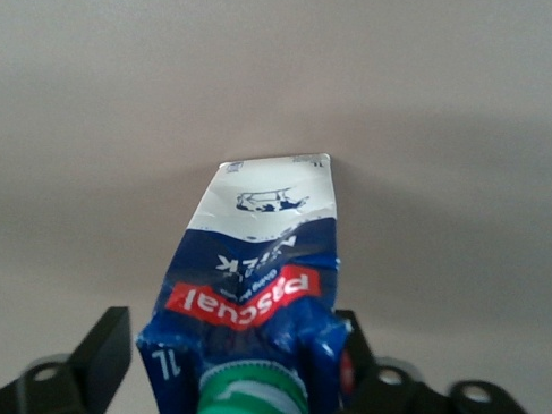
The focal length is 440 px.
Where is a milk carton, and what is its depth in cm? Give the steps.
Location: (255, 280)
Opposite edges: (154, 309), (336, 294)
Span in pixels = √((336 - 154)² + (309 - 294)²) = 183 px
True span ≈ 5.6 cm
Depth = focal length × true span / span in pixels = 440 × 5.6 / 183 = 13.5 cm
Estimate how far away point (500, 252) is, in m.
0.29
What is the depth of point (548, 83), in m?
0.26
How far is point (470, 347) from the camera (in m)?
0.31
